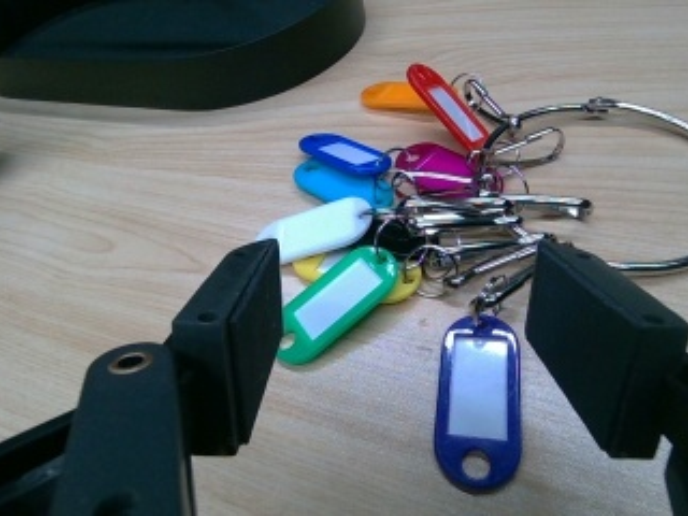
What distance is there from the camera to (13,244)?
21.2cm

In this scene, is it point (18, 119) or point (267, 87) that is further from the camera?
point (18, 119)

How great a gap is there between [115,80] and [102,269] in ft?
0.418

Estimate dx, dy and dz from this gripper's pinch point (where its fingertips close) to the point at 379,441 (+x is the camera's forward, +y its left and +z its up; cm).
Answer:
(1.1, 0.5, -4.2)

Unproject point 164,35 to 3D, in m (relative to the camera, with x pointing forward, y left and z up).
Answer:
(0.326, 0.123, 0.153)

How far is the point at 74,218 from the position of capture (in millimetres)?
215

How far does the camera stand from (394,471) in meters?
0.117

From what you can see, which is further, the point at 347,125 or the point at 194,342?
the point at 347,125

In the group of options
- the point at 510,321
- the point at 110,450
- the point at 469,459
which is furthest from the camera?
the point at 510,321

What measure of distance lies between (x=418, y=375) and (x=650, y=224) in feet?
0.302

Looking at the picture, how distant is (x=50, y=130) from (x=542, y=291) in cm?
28.7

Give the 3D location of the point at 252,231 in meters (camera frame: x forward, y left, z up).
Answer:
(0.185, 0.035, 0.011)

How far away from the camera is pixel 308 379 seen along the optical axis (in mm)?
139

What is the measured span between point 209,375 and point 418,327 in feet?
0.273

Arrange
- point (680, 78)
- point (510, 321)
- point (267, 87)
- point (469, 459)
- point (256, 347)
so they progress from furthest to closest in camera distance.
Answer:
point (267, 87) → point (680, 78) → point (510, 321) → point (469, 459) → point (256, 347)

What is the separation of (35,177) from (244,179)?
12.0 centimetres

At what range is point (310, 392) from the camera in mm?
136

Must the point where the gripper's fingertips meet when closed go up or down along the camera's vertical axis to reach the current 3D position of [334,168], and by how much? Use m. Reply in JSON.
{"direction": "up", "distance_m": 0.043}

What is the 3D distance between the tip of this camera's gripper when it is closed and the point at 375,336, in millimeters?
36

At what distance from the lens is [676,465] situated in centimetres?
6.3

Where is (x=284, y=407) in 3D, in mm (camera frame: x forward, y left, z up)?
(135, 17, -43)

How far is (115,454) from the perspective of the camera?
0.052 metres

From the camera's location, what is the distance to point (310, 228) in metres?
0.166

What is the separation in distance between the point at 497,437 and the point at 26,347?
16.2 cm

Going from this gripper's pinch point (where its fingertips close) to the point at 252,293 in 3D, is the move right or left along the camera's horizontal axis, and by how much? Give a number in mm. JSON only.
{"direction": "left", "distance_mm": 30}

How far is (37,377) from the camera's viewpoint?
0.161m

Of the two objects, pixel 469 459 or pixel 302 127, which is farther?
pixel 302 127
